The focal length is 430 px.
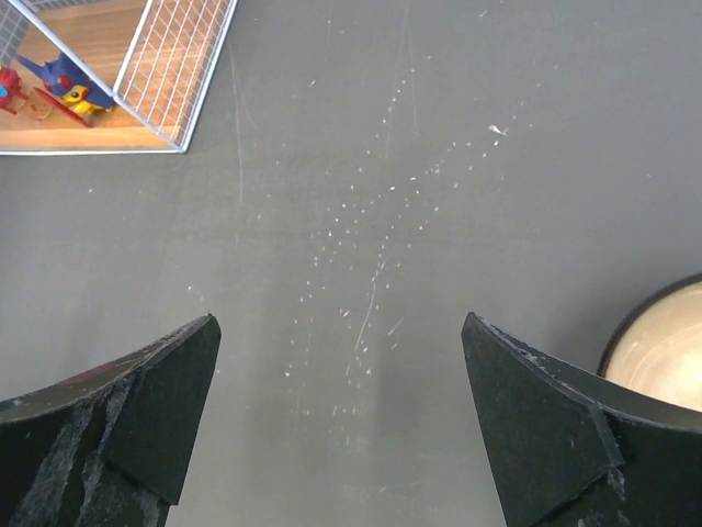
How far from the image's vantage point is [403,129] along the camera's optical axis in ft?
1.050

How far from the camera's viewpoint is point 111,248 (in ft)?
1.238

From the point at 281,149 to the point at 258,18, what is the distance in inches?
6.27

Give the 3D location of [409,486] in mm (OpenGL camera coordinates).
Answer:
(34, -126, -245)

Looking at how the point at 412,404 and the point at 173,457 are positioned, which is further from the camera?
the point at 412,404

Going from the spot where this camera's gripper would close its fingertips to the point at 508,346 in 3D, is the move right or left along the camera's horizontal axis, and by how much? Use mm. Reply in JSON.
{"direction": "right", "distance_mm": 46}

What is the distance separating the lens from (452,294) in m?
0.271

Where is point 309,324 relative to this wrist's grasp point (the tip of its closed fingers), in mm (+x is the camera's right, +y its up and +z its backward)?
(-24, -19, -147)

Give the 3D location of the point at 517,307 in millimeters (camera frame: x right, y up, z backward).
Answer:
(100, -24, -256)

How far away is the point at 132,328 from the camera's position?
1.125ft

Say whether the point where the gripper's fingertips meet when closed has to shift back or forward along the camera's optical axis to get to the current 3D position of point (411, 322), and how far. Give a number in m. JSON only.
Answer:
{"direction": "forward", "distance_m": 0.125}

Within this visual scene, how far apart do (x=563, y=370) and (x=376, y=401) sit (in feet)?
0.597

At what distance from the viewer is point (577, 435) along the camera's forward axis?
0.078 m

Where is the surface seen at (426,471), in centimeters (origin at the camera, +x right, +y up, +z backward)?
(4.3, -11.7, -24.5)

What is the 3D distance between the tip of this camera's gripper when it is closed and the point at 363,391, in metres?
0.135

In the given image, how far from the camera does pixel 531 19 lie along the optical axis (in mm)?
314

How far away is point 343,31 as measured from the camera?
37.0cm

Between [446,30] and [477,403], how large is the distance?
0.307 m

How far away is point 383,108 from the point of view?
0.332 meters

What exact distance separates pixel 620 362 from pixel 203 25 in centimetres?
44.4

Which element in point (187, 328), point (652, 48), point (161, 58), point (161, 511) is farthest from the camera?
point (161, 58)

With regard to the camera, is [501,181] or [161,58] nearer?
[501,181]

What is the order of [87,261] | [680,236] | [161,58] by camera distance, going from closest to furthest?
1. [680,236]
2. [87,261]
3. [161,58]

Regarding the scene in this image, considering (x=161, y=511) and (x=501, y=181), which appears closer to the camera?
(x=161, y=511)

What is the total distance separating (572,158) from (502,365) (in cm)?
21.2

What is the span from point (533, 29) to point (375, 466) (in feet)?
1.052

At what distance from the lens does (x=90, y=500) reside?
0.246 ft
